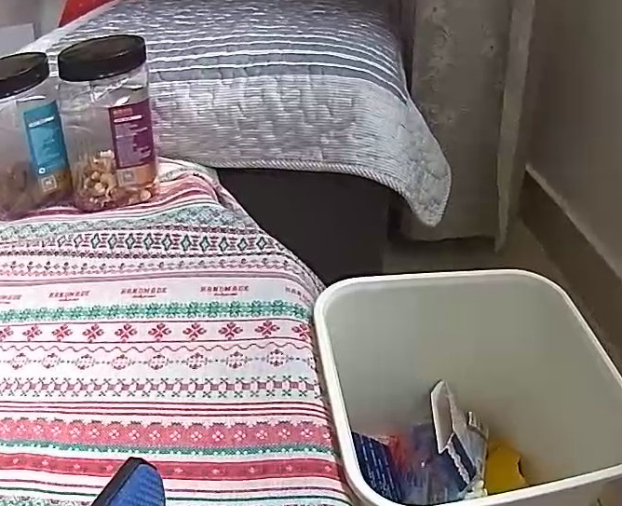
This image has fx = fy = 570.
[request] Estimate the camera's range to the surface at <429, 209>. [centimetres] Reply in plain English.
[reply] The z-distance from the camera to the surface at <429, 209> is 65.8 centimeters.
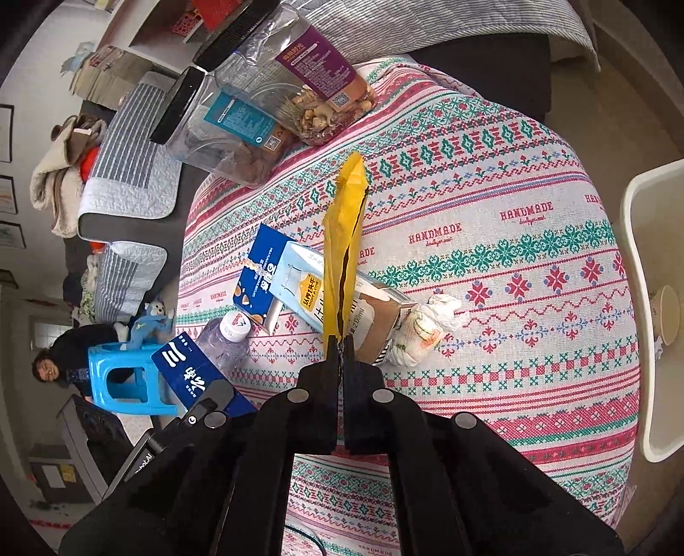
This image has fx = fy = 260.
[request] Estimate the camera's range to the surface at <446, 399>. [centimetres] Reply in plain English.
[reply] The z-distance from the camera to the surface at <446, 399> is 16.2 centimeters.
